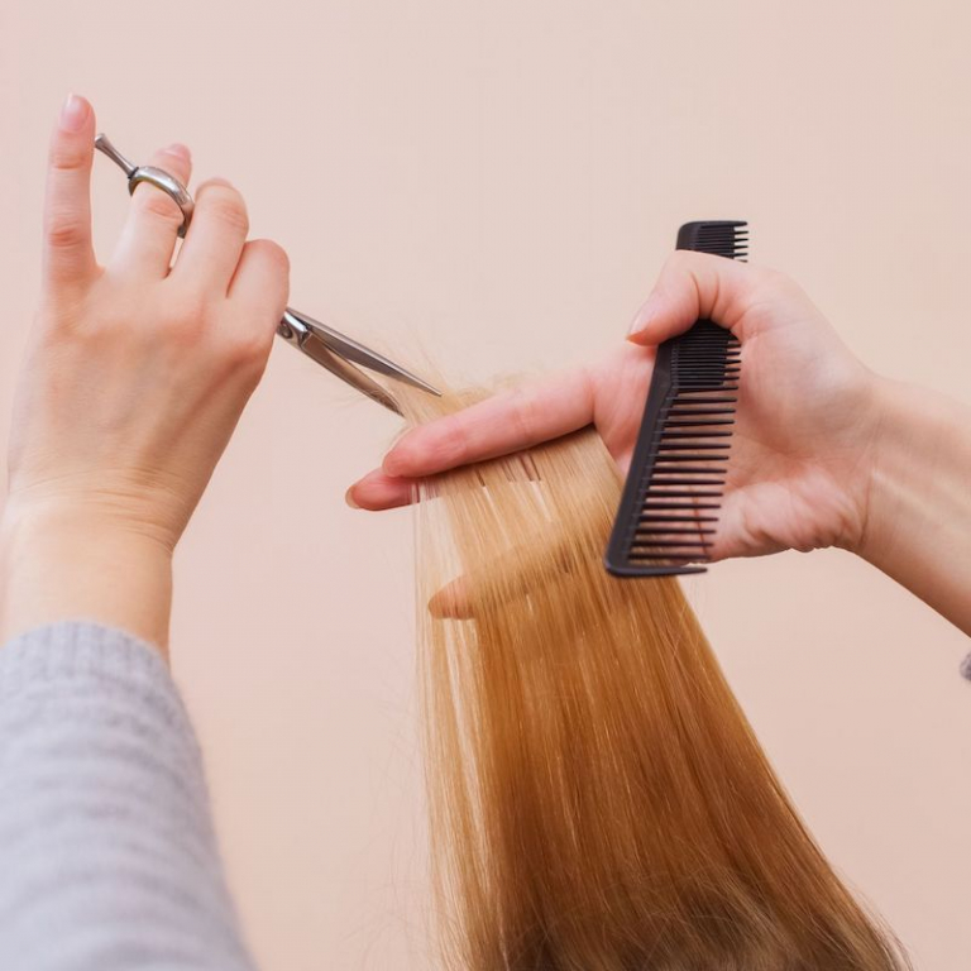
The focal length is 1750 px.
The maximum extent of the hairdressing scissors at pixel x=292, y=319 is roughly 0.157 meters.
The scissor blade at pixel x=360, y=353 is roughly 0.007 meters across.
Tip to tip, the scissor blade at pixel x=360, y=353 measures about 0.069 meters.
The breadth of the black comb at pixel x=680, y=439 is about 0.034 meters.
